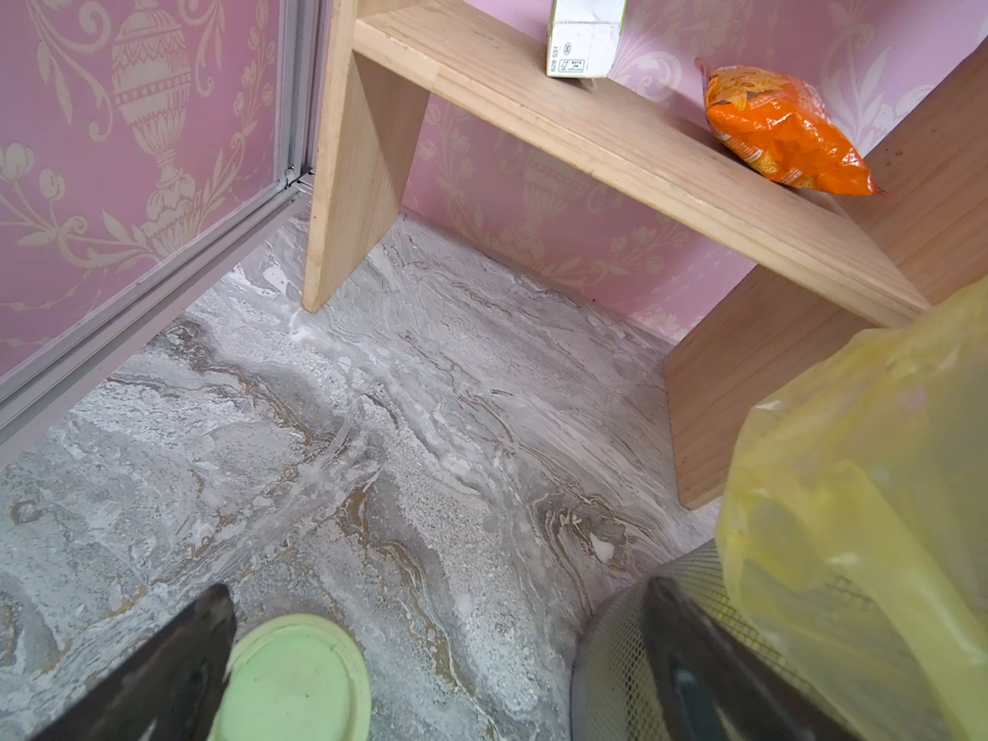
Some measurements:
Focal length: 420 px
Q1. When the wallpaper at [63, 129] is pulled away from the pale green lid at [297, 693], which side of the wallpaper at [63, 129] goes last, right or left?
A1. Right

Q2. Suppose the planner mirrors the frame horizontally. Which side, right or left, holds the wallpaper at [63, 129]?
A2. Right

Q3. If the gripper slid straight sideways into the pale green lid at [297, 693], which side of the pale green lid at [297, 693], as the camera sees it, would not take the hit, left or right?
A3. Left

